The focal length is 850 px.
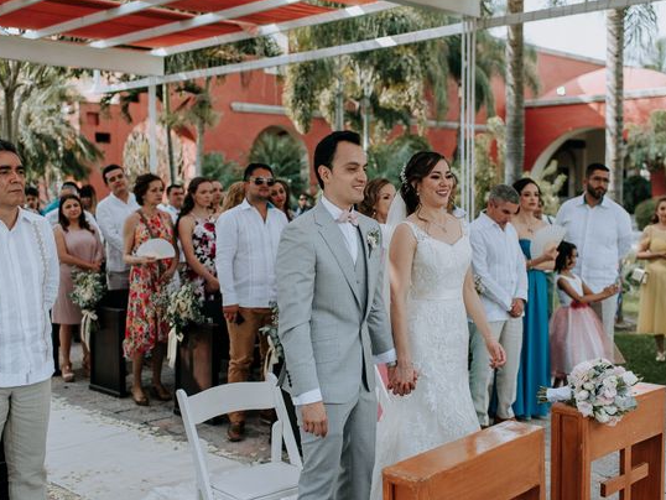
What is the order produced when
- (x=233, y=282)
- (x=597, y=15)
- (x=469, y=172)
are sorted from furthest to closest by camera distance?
(x=597, y=15), (x=469, y=172), (x=233, y=282)

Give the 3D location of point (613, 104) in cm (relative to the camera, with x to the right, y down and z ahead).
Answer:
(448, -232, 1350)

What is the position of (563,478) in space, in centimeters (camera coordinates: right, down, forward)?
(91, 90, 334)

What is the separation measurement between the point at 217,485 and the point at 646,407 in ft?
6.32

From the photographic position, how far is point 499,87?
35.2 metres

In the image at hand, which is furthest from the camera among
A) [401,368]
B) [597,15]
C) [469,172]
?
[597,15]

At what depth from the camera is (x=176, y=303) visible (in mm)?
7063

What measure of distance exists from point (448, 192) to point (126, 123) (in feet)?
77.2

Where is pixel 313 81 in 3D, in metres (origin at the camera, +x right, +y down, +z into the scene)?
(-0.55, -4.83, 24.41)

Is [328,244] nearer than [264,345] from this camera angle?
Yes

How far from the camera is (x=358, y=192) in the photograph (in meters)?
3.64

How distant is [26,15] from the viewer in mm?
10420

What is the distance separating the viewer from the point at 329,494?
11.8ft

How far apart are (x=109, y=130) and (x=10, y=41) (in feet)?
55.4

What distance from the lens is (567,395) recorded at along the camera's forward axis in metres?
3.41

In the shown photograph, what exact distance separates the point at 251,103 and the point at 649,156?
13185mm

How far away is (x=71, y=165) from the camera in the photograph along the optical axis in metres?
25.4

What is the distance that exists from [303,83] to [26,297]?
826 inches

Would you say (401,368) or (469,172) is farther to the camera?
(469,172)

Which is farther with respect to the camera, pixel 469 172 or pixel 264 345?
pixel 469 172

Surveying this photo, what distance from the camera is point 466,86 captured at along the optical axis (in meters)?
8.61

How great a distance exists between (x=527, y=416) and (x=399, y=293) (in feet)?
10.2

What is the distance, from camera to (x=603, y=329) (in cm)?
752
